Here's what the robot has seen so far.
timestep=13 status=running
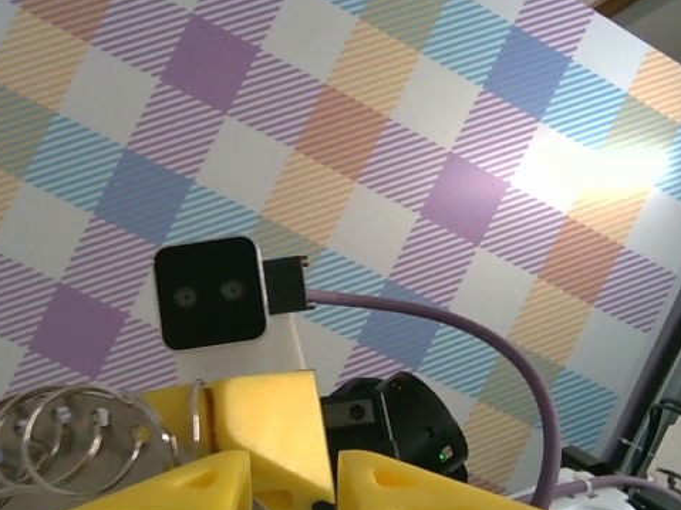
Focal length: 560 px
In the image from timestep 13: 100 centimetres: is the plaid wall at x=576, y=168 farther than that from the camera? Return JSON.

{"value": false}

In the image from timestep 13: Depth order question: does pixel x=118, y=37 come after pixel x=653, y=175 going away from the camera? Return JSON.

{"value": false}

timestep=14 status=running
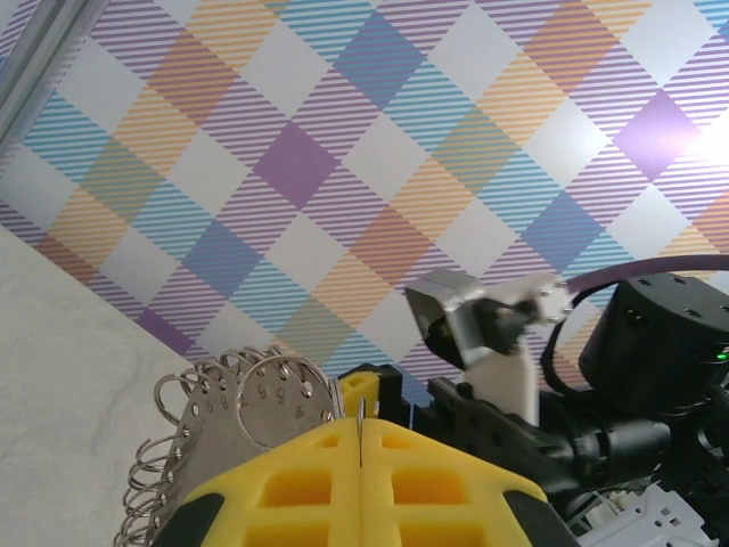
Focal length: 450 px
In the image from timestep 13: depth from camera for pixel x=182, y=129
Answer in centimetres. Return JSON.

{"value_cm": 64.5}

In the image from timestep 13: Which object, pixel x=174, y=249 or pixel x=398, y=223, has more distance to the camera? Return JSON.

{"value": "pixel x=398, y=223"}

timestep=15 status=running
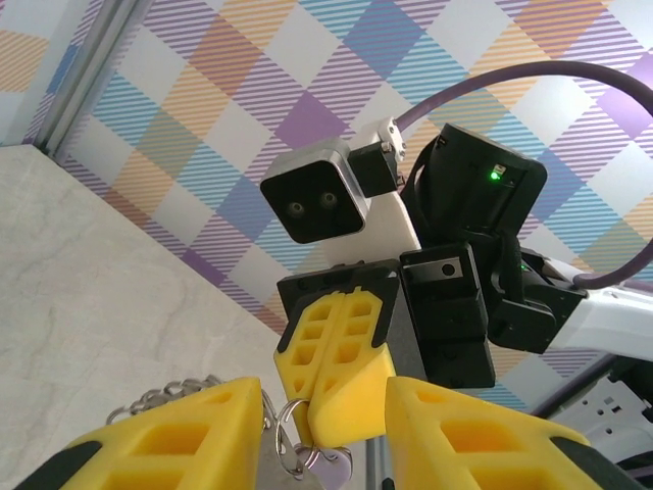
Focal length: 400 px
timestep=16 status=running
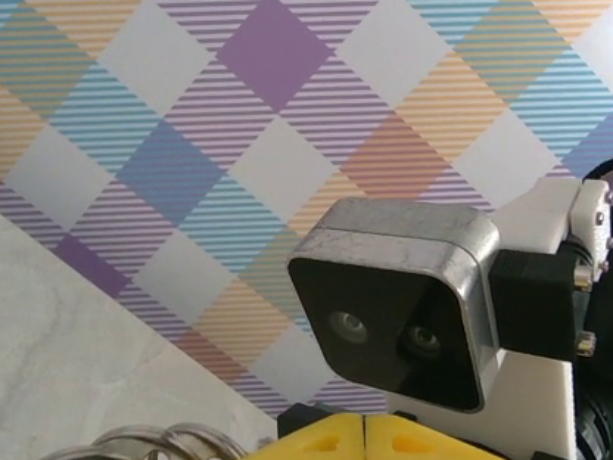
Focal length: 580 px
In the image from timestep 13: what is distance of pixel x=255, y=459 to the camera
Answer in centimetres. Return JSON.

{"value_cm": 11.7}

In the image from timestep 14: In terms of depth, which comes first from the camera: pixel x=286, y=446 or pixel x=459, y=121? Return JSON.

{"value": "pixel x=286, y=446"}

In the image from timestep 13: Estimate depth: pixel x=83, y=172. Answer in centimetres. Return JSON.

{"value_cm": 62.5}

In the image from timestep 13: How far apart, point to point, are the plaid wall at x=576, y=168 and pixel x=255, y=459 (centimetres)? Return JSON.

{"value_cm": 72.0}

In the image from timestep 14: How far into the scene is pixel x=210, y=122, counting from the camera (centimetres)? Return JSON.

{"value_cm": 60.5}

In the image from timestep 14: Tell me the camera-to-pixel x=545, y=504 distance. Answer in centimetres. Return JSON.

{"value_cm": 6.0}

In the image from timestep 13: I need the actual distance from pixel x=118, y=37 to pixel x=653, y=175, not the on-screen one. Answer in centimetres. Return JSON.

{"value_cm": 69.3}

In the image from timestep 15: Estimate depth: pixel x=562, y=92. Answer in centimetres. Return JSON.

{"value_cm": 59.8}

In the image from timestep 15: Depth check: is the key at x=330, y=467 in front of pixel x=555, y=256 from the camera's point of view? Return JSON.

{"value": true}

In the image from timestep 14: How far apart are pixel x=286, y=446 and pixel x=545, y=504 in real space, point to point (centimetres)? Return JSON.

{"value_cm": 4.2}

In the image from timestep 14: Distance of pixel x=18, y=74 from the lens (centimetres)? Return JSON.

{"value_cm": 55.8}

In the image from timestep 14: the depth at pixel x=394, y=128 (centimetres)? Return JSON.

{"value_cm": 60.6}

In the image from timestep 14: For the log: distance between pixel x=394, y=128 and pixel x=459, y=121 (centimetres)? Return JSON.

{"value_cm": 8.8}

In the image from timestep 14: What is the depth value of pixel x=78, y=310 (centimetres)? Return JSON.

{"value_cm": 54.1}

